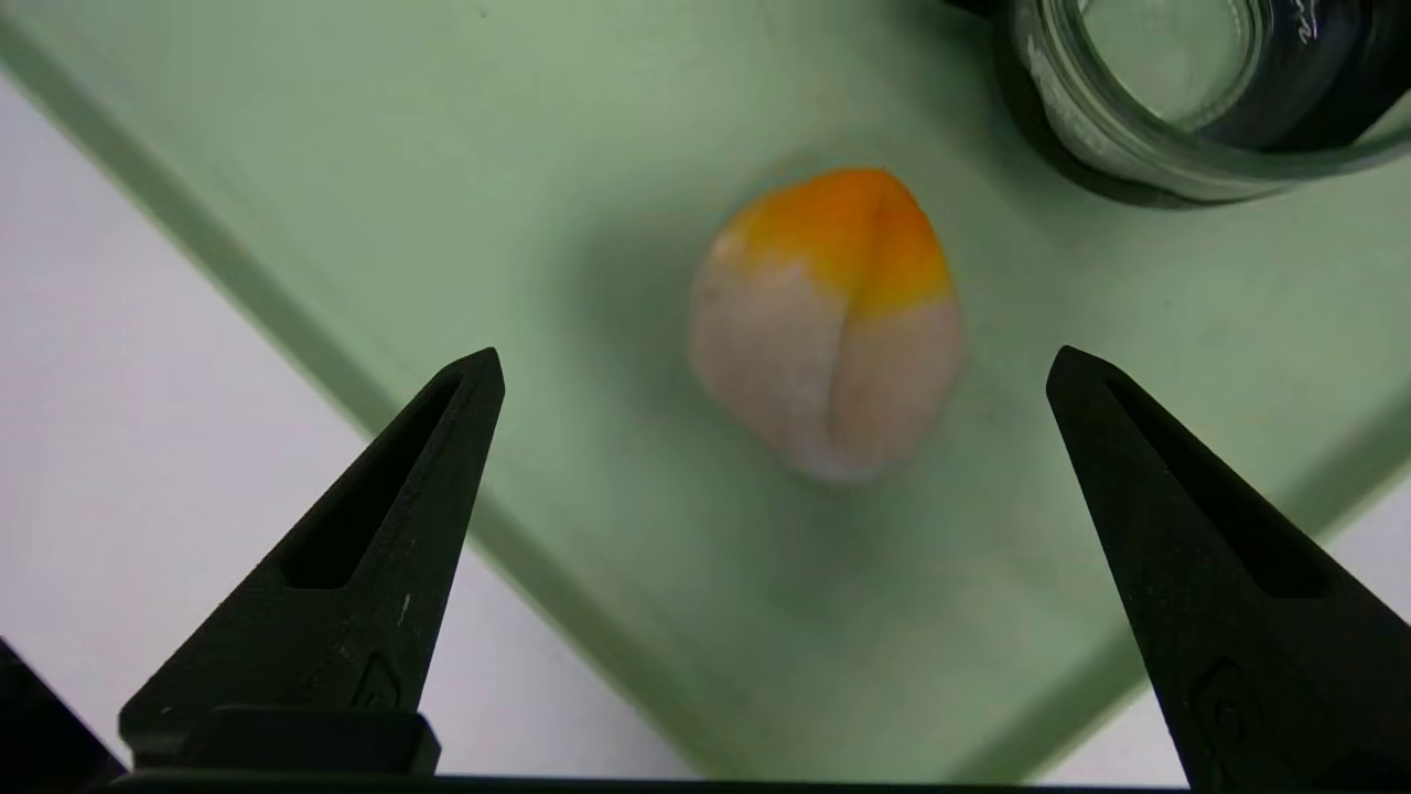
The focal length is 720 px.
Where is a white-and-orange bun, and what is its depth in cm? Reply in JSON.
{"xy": [825, 312], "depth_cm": 12.7}
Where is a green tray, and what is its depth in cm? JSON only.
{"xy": [443, 174], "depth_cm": 18.3}
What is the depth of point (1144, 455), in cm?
9.0
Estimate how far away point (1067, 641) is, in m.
0.172
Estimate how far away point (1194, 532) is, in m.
0.080
